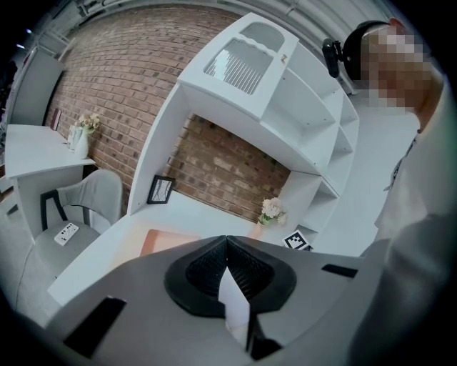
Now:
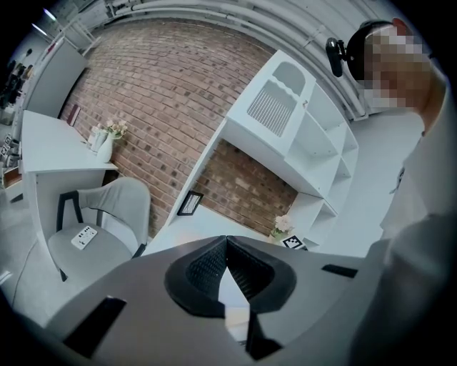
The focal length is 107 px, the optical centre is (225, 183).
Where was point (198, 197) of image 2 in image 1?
[169, 182]
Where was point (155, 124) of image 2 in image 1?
[125, 111]
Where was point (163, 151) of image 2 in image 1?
[134, 138]
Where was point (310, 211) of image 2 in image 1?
[306, 192]
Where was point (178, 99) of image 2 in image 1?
[146, 81]
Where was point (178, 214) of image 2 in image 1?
[148, 202]
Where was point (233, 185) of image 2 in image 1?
[212, 166]
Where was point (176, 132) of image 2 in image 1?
[145, 115]
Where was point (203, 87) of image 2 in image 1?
[172, 65]
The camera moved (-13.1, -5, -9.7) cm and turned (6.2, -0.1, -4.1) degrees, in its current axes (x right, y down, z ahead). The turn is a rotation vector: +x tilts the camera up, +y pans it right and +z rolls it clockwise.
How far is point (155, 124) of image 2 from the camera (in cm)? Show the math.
In image 1: (125, 111)
Lens distortion: too large to triangulate
Depth by eye ≈ 61.8 cm
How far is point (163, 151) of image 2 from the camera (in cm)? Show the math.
In image 1: (134, 138)
Lens distortion: too large to triangulate
Depth by eye ≈ 65.2 cm
